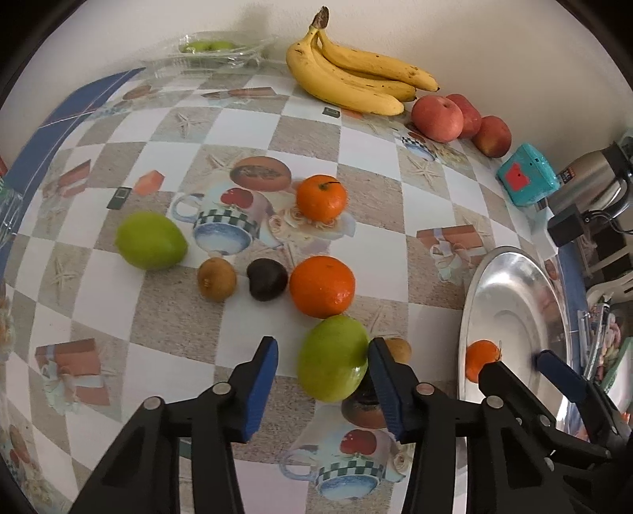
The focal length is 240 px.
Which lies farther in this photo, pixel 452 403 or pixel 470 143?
pixel 470 143

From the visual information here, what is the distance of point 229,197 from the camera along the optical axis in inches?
6.91

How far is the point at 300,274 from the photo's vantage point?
13.9 centimetres

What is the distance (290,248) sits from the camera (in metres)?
0.173

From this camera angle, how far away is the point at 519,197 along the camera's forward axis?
0.270m

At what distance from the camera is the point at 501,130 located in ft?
0.870

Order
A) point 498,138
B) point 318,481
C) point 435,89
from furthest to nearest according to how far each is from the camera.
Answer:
point 498,138, point 435,89, point 318,481

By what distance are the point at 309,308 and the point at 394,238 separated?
0.104 metres

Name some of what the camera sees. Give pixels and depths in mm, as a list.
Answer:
- table [253,131]: 203 mm
- kiwi [398,350]: 143 mm
- green mango [333,358]: 117 mm

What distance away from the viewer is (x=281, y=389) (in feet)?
0.461

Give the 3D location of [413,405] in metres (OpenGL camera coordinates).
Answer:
(0.032, -0.044, -0.072)

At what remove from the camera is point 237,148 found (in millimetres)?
192

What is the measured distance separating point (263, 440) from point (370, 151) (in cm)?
27.0

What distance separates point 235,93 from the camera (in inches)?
8.83

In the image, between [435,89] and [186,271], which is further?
[435,89]

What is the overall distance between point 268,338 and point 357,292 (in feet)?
0.272

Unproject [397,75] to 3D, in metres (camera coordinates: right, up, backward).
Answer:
(0.107, 0.284, -0.239)

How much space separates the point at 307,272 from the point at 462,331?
11.4 centimetres
